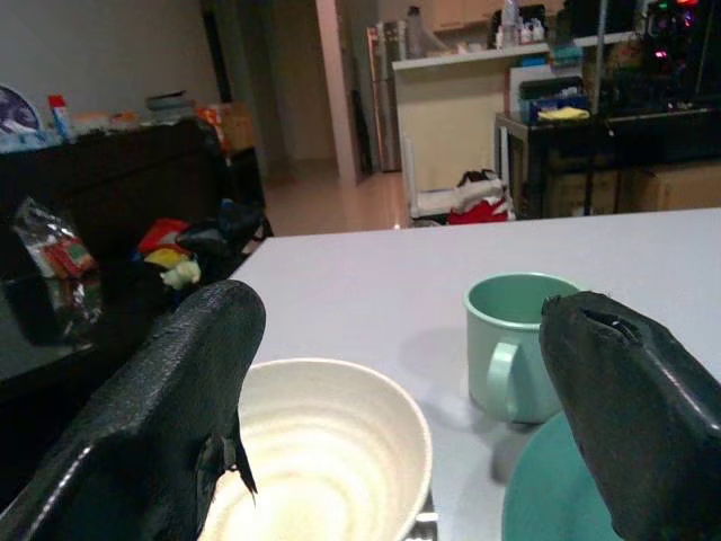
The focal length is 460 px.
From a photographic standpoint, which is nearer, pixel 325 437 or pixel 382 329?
pixel 325 437

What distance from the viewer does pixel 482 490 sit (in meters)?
0.265

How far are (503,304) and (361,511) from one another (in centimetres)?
18.0

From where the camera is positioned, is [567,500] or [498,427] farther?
[498,427]

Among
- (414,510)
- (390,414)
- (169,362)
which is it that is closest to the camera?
(169,362)

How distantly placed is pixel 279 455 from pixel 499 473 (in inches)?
5.11

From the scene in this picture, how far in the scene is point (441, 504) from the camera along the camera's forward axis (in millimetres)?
261

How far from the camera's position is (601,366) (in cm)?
7.6

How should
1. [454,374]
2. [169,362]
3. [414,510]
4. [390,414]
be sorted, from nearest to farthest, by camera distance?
[169,362], [414,510], [390,414], [454,374]

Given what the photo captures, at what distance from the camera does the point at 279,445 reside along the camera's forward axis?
273mm

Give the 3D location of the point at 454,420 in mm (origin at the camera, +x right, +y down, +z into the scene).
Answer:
(61, 103, 318)

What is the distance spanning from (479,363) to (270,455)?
5.59 inches

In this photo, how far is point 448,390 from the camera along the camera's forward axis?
13.61 inches

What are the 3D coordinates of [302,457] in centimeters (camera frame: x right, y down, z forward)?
(-3.7, 10.8, 26.7)

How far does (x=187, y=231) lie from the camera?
135.0 centimetres

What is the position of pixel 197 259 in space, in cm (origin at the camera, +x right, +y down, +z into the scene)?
(-46.7, -2.8, 128.3)

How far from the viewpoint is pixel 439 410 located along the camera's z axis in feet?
1.077

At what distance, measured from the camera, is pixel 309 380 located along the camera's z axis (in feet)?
0.918

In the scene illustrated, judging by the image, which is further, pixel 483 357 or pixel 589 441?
pixel 483 357

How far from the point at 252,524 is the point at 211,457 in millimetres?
198

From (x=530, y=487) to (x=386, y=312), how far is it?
26.6cm

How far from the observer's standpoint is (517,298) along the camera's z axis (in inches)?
13.36

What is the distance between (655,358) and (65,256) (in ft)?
5.274
